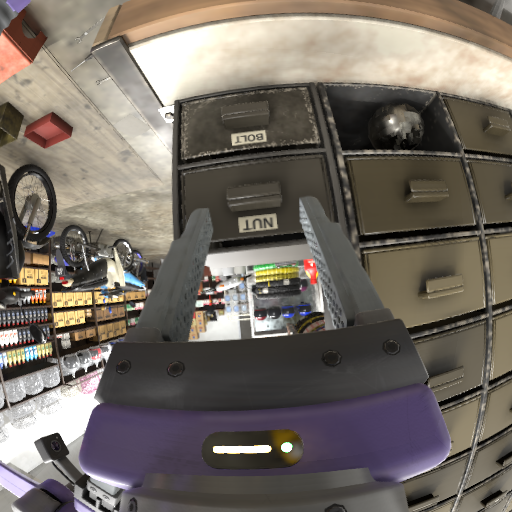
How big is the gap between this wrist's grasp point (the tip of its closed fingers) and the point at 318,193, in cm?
6.9

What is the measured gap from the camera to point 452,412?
176mm

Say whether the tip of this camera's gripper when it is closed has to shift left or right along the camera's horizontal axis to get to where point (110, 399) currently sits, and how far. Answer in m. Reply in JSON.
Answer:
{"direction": "left", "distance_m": 0.035}

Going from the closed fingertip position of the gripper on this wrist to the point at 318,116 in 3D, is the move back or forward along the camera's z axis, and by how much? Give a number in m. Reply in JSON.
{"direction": "forward", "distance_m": 0.046}

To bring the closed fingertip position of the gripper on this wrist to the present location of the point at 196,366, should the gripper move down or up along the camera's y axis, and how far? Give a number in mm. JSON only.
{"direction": "down", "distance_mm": 53}

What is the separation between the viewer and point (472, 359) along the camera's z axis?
0.591 feet

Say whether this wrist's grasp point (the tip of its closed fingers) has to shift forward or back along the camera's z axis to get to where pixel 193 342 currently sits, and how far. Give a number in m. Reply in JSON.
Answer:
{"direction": "back", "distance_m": 0.102}

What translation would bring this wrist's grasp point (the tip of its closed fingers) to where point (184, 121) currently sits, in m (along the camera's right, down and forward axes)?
(-0.067, -0.101, 0.057)

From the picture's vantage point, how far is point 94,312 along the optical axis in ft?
14.62

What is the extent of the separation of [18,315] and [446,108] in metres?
4.38

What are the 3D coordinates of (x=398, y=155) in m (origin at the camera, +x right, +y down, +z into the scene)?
(0.132, -0.093, 0.209)

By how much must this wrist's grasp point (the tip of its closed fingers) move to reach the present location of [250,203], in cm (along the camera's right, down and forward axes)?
(-0.4, -1.2, 2.5)

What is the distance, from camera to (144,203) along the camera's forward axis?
2.72 metres

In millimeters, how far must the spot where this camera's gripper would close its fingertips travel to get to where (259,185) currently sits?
36

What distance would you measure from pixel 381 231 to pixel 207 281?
9091 millimetres

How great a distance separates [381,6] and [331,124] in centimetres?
11.9

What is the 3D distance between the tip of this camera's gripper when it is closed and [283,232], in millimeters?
45

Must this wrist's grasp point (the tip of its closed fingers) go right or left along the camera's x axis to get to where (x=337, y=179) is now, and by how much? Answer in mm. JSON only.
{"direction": "right", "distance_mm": 68}

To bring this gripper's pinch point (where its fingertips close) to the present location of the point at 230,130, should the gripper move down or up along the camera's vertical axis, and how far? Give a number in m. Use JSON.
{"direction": "up", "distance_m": 0.085}

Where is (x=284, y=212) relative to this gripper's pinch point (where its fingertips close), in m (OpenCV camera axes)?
(0.023, -0.008, 0.040)
